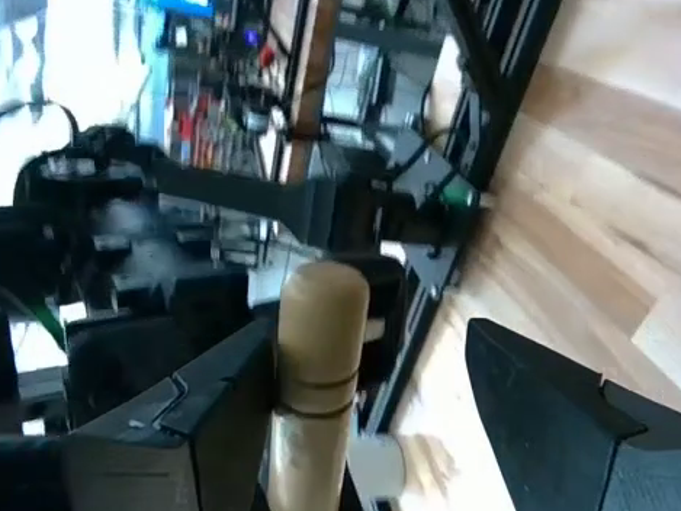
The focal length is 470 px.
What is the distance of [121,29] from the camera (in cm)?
357.6

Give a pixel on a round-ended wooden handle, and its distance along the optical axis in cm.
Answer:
[315, 365], 9.1 cm

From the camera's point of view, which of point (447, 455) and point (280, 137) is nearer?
point (447, 455)

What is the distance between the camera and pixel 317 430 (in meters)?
0.096

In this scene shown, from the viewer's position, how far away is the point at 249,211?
0.471 metres

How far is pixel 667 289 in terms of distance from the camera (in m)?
0.276

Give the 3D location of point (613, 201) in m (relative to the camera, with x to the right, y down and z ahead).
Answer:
(0.186, -0.037, 0.318)

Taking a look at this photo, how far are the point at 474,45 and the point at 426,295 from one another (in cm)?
26.4

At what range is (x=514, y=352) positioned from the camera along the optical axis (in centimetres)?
8.4

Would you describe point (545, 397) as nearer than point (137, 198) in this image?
Yes

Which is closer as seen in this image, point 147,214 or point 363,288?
point 363,288

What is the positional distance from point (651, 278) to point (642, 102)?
0.114 m

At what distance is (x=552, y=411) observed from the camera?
0.072 metres

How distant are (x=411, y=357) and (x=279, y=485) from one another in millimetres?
494

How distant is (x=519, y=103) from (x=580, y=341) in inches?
8.48

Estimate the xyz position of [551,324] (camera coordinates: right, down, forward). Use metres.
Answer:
(0.165, 0.054, 0.367)

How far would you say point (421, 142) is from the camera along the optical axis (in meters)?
0.533

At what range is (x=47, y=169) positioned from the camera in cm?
25.8
